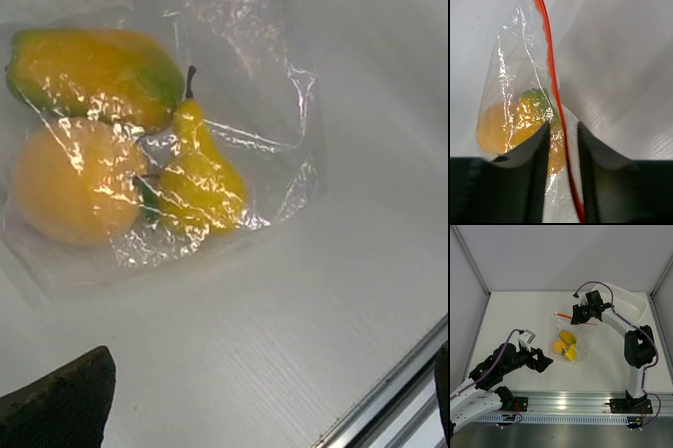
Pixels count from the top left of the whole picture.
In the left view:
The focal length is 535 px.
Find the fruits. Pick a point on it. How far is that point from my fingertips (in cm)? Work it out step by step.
Where the fingertips would meet: pixel (272, 357), depth ~ 14.9 cm
Fruits: pixel (90, 73), depth ~ 33.3 cm
Forward = object depth - fingertip depth = 33.3 - 14.9 = 18.4 cm
Right of the fingertips ~ -11.6 cm
Down from the fingertips ~ -15.6 cm
Distance = sqrt(forward**2 + right**2 + down**2) = sqrt(18.4**2 + (-11.6)**2 + (-15.6)**2) = 26.8 cm
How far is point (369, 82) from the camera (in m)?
0.50
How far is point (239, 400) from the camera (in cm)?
37.0
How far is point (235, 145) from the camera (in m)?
0.43
